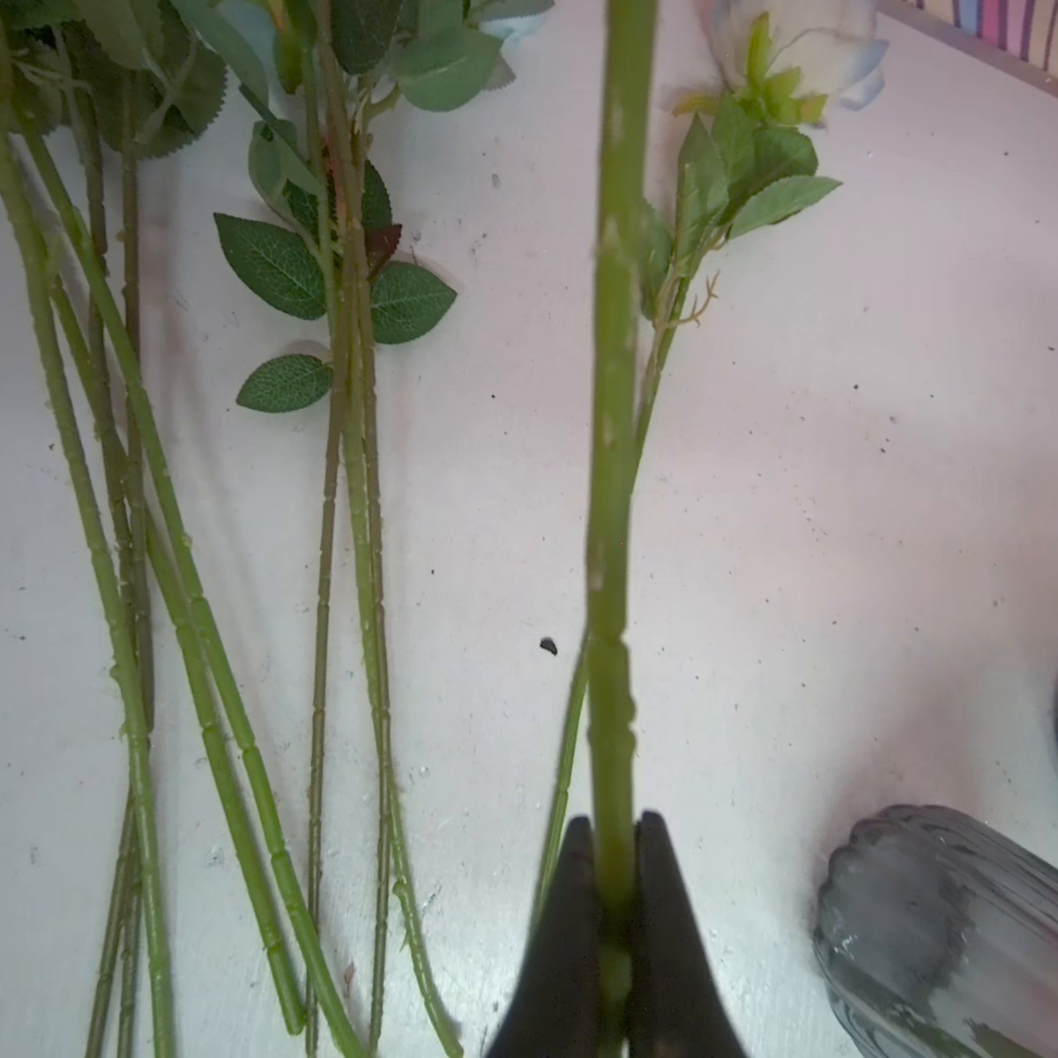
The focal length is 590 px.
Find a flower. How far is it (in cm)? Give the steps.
Pixel: (798, 49)
Opposite edges: (718, 61), (880, 61)
Apparent span = 880 - 718 = 162 px
True span: about 7.2 cm
Distance from the camera = focal length * true span / apparent span = 590 * 7.2 / 162 = 26.2 cm
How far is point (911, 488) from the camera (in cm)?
30.7
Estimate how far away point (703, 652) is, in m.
0.265
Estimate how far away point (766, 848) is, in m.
0.263
